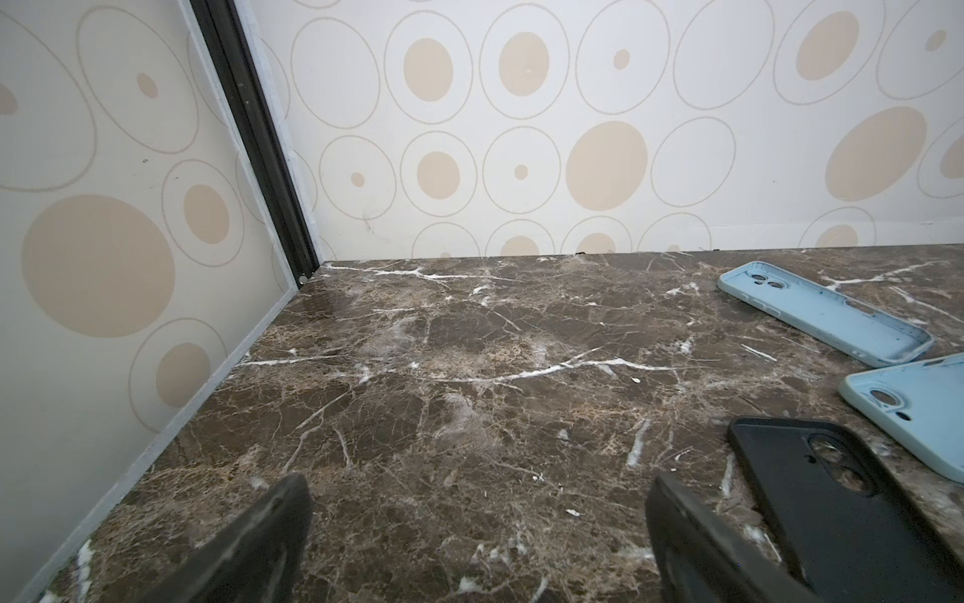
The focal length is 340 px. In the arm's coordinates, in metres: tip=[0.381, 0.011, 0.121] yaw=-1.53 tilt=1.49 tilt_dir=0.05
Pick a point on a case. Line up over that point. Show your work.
Case: at (858, 340)
Spot straight below the gripper: below the image
Gap right in the image ≈ 0.333 m
Gap up in the image ≈ 0.179 m
Image right, in the arm's axes = (cos(yaw), sin(yaw)) = (cos(-1.53), sin(-1.53)) = (0.041, -0.999)
Image up, in the arm's axes = (-sin(yaw), cos(yaw)) = (0.999, 0.041)
Move = gap right × image right + gap up × image up = 0.333 × (0.041, -0.999) + 0.179 × (0.999, 0.041) = (0.192, -0.325) m
Goal = tip + move = (0.381, 0.011) + (0.192, -0.325) = (0.573, -0.314) m
Length of the move = √(0.192² + (-0.325)²) = 0.377 m
Lined up before moving (within 0.02 m)? 0.377 ≥ 0.02, so no
